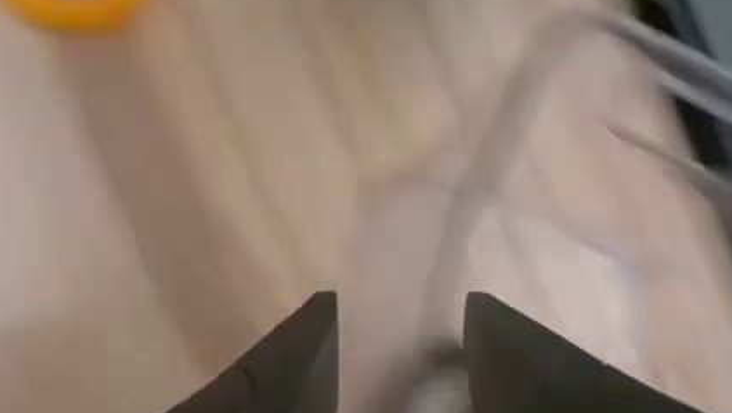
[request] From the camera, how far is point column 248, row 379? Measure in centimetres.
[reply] approximately 6.9 cm
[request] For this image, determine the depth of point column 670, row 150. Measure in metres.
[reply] approximately 0.289 m
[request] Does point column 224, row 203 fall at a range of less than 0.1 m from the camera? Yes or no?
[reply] no
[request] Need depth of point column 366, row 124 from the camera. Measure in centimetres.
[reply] approximately 22.0 cm
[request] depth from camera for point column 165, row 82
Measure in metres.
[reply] approximately 0.192 m
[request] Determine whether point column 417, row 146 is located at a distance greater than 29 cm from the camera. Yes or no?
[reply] no
